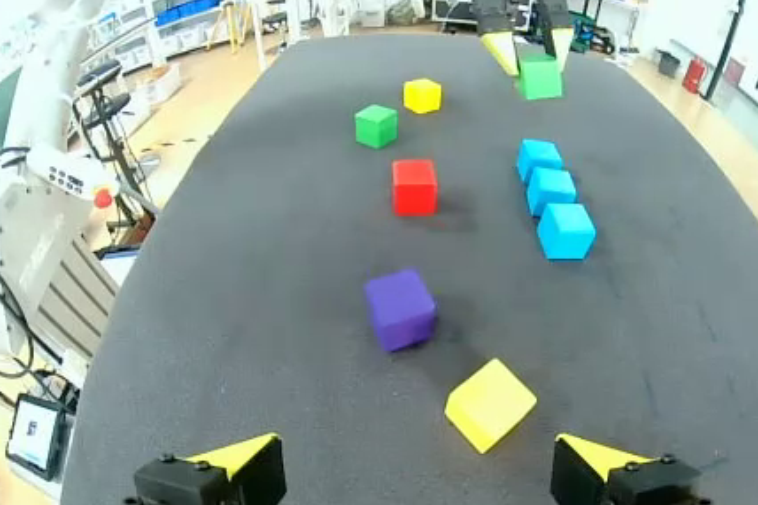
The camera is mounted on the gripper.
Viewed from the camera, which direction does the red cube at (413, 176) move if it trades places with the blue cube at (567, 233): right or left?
right
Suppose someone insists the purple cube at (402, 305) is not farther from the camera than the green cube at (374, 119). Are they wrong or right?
right
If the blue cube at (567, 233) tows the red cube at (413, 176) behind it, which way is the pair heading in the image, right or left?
right
